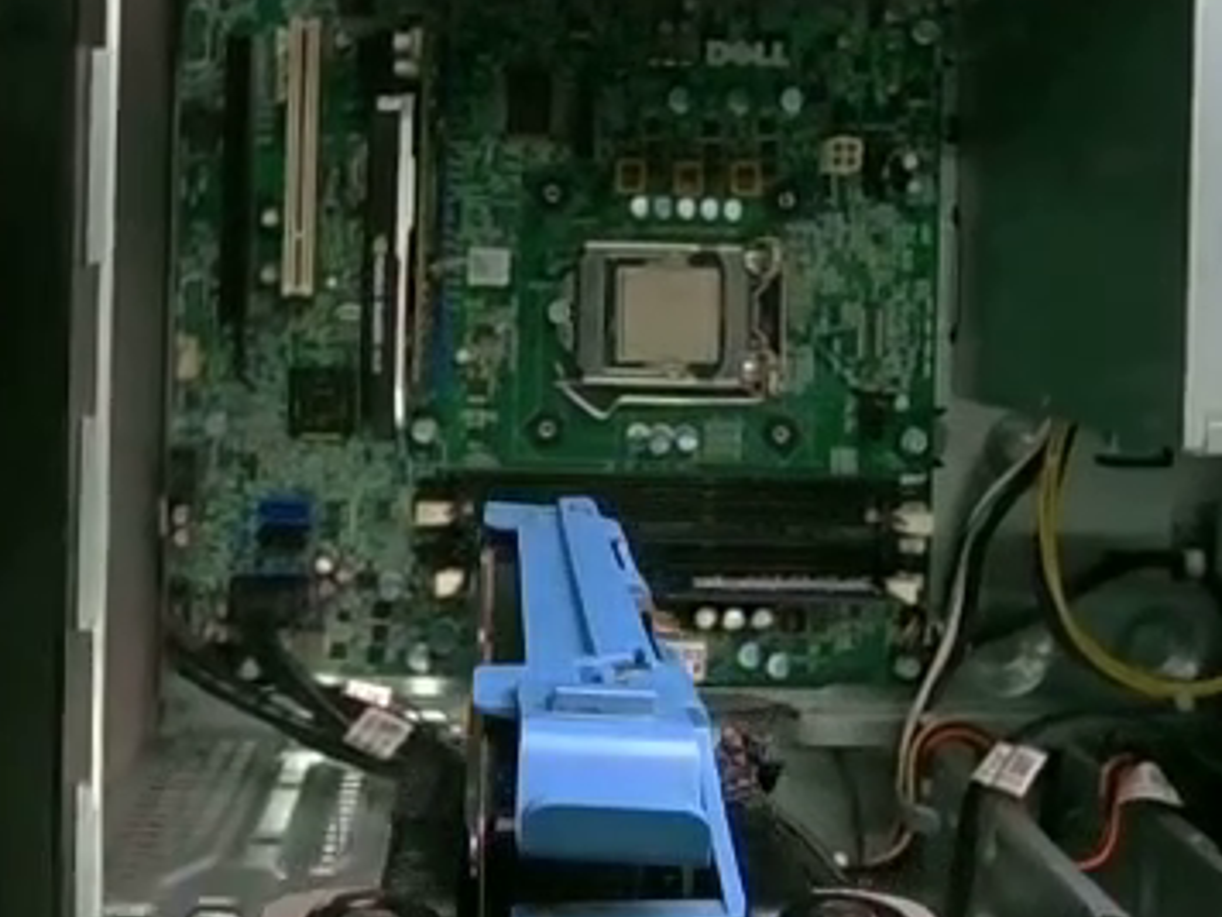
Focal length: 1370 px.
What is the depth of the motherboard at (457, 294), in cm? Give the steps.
Physical span ≈ 24.5 cm
Opposite edges: (175, 284), (940, 313)
Apparent span = √((940 - 175)² + (313 - 284)²) = 766 px
Depth = focal length × physical span / apparent span = 1370 × 24.5 / 766 = 43.8 cm
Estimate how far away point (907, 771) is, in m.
0.418
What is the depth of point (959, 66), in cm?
44.1
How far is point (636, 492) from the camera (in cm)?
42.9
